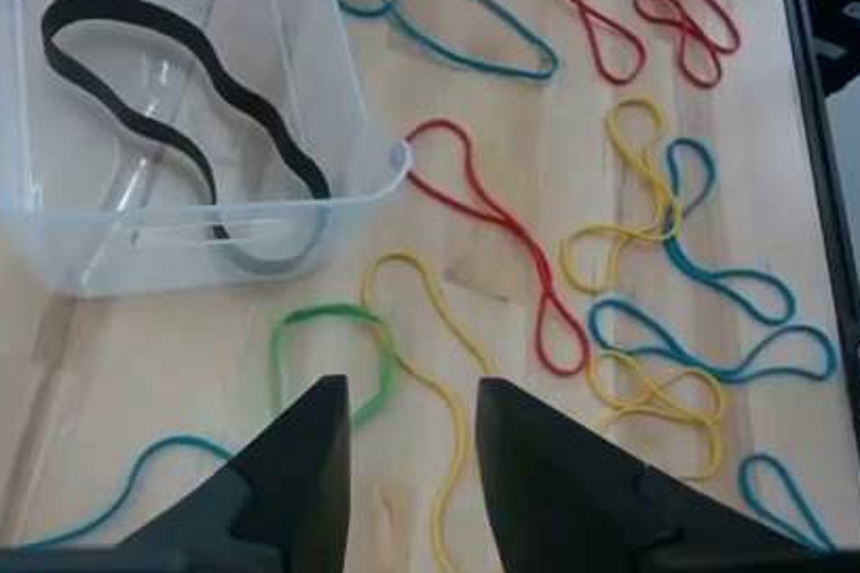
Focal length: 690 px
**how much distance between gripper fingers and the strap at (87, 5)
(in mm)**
267 mm

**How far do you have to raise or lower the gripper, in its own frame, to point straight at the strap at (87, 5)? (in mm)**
up: 70 mm

